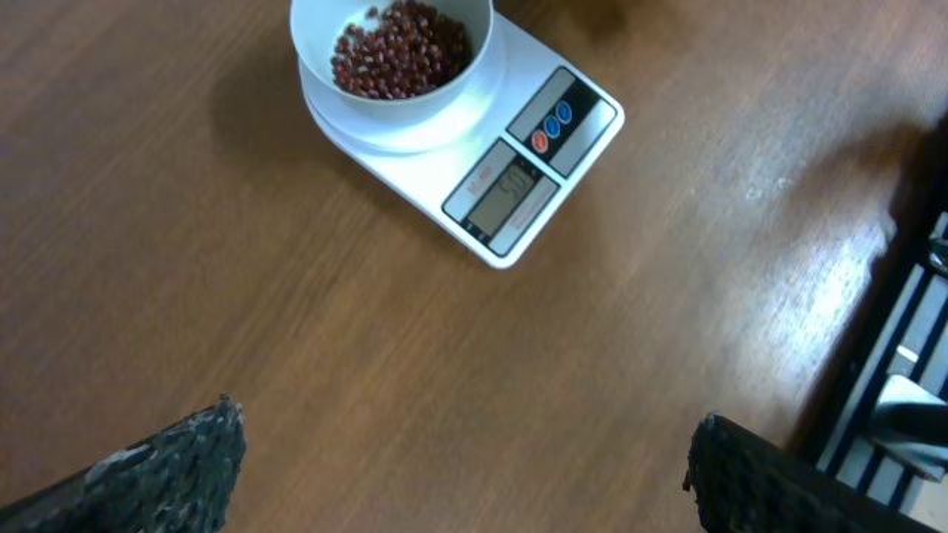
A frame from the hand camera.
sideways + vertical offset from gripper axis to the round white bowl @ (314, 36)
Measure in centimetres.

10.1 cm to the left, 7.1 cm up

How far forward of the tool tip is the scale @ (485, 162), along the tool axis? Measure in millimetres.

260 mm

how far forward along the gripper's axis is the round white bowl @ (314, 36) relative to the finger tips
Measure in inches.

10.4 in

